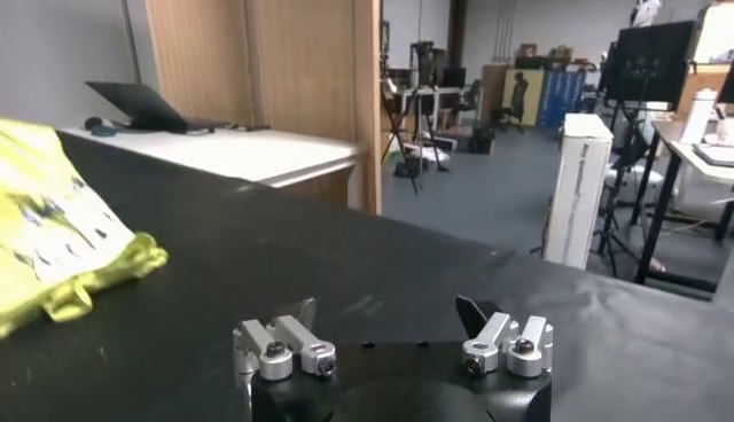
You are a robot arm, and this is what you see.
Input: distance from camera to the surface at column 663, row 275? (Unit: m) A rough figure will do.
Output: 1.9 m.
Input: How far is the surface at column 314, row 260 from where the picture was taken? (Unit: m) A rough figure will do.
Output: 0.5 m.
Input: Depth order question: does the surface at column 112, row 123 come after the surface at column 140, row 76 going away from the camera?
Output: No.
